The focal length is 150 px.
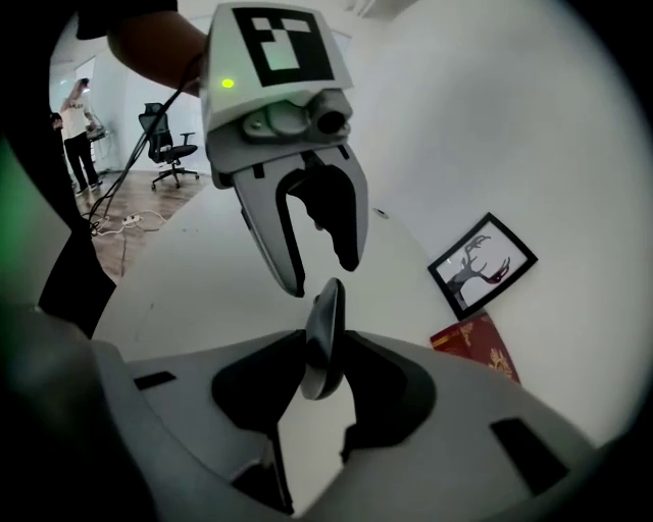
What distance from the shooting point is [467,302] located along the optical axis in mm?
247

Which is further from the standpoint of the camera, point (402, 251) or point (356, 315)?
point (402, 251)

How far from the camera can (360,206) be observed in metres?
0.126

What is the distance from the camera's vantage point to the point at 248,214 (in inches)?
3.21

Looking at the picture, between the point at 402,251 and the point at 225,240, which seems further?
the point at 402,251

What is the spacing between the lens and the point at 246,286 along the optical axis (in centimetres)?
15.5

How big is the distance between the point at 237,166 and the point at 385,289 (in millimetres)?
244

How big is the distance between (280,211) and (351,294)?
153 mm

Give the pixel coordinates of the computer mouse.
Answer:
(321, 332)

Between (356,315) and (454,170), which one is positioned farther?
(454,170)

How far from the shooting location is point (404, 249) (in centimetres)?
37.7

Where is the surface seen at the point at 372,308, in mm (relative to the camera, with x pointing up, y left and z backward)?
(-70, -63, -201)

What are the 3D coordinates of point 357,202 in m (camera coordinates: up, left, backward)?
(0.046, -0.025, -0.123)

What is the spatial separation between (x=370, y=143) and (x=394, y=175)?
0.434 m

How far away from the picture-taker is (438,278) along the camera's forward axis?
12.61 inches

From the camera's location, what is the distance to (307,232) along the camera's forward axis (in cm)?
27.0

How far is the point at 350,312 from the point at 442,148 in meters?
0.578

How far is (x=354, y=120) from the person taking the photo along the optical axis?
1.119 meters
